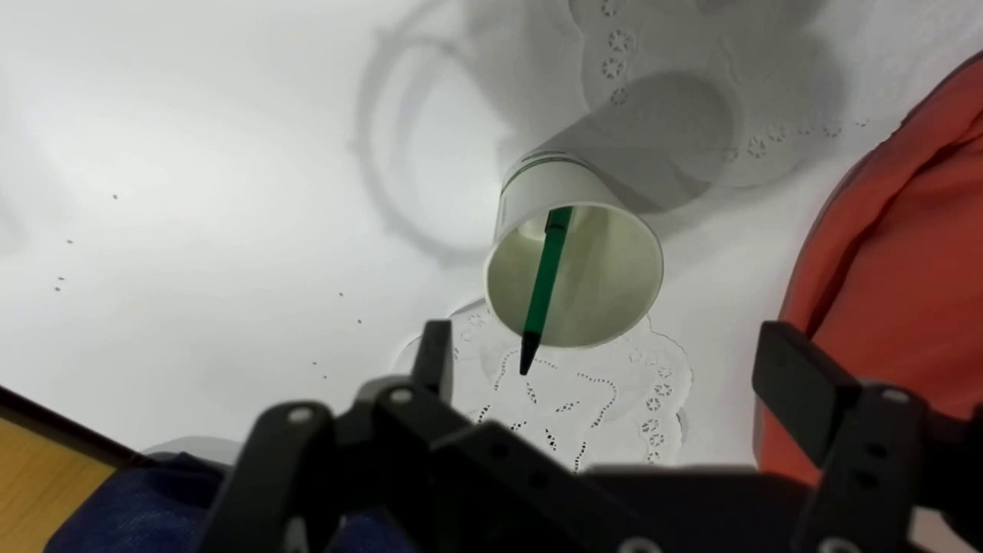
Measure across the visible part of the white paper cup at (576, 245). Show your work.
Real size ≈ 7.9 cm
Edges: (501, 323), (620, 201)
Size in the image = √((620 − 501)² + (323 − 201)²) = 170 px
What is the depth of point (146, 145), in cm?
33.6
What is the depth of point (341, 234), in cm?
37.4
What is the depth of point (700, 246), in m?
0.395
